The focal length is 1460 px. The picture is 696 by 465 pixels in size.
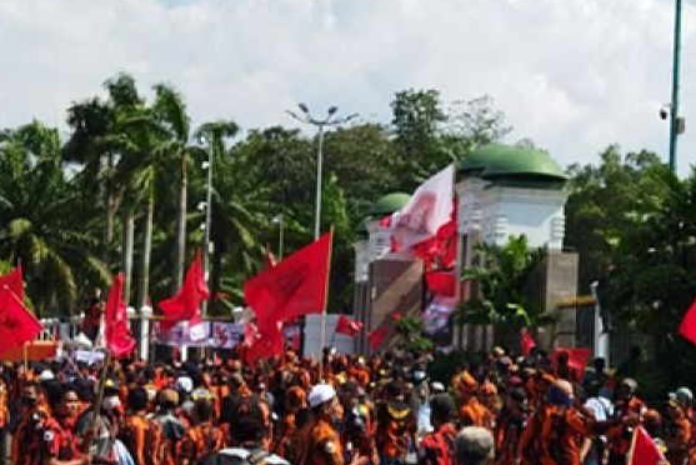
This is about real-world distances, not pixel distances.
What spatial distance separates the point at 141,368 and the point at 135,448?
12794mm

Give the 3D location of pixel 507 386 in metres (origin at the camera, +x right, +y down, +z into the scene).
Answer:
(1.74, 1.69, 15.90)

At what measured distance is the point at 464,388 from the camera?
16.9 meters

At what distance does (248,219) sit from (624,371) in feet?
138

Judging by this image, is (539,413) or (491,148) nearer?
(539,413)

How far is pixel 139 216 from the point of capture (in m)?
59.4

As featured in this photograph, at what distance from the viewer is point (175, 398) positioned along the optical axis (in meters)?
15.9

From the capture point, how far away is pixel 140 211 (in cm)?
5461

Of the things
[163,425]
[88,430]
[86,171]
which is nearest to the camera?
[88,430]

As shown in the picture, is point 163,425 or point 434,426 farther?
point 163,425

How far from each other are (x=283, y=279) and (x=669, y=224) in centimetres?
688

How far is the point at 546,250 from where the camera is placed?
1364 inches

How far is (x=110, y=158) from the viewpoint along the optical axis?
176ft

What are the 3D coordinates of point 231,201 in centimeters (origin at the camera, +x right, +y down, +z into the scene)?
(-518, -136, 6482)

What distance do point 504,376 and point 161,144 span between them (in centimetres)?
3181

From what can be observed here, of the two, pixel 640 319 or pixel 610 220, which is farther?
pixel 610 220

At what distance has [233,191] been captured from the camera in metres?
65.3

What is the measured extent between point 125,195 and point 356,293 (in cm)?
962

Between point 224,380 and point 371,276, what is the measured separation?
93.2 ft

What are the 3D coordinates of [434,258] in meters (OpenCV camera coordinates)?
(2.44, 0.73, 41.45)

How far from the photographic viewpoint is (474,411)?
13.9 metres

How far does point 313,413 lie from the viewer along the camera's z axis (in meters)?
11.4

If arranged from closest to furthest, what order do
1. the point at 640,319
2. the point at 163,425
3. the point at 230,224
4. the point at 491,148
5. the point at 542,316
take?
1. the point at 163,425
2. the point at 640,319
3. the point at 542,316
4. the point at 491,148
5. the point at 230,224
